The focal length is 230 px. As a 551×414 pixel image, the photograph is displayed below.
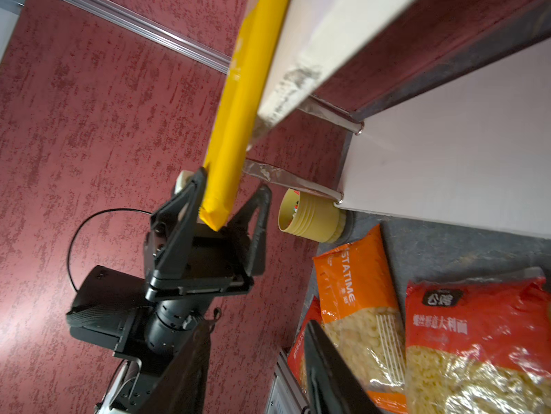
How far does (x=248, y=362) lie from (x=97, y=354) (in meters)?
0.42

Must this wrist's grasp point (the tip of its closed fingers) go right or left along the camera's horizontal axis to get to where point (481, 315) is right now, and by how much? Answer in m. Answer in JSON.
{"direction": "right", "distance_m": 0.221}

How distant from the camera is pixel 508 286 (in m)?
0.26

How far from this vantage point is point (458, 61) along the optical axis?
0.45 metres

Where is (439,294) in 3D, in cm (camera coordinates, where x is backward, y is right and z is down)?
(-31.9, 20.6, 10.4)

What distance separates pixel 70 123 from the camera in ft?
1.83

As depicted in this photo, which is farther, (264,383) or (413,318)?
(264,383)

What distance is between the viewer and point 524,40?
36.1 cm

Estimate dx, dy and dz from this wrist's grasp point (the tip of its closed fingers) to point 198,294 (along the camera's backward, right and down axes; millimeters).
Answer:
(-99, -56, 21)

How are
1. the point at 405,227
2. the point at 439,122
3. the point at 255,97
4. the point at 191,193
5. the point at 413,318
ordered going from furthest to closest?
the point at 405,227
the point at 439,122
the point at 413,318
the point at 191,193
the point at 255,97

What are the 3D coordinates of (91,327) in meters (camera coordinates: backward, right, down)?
(-0.217, -0.184, 0.112)

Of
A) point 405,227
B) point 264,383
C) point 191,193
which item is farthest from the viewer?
point 264,383

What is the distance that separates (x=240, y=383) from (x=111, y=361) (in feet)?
1.21

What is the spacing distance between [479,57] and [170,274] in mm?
559

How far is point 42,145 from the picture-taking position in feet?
1.76

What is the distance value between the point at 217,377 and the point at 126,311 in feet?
1.95

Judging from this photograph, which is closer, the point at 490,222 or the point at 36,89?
the point at 490,222

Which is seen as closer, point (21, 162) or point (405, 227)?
point (405, 227)

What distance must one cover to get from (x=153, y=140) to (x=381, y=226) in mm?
614

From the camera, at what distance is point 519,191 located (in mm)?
262

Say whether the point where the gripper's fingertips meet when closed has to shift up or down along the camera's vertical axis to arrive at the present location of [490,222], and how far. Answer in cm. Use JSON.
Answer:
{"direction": "up", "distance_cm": 3.3}

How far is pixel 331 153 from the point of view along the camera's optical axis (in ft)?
2.64

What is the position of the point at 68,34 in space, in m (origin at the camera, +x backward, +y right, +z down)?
(-0.555, -0.554, -0.431)

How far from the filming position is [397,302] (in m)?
0.42

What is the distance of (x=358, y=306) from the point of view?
0.43 m

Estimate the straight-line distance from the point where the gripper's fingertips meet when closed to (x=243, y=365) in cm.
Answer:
73.7

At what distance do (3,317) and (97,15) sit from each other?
770mm
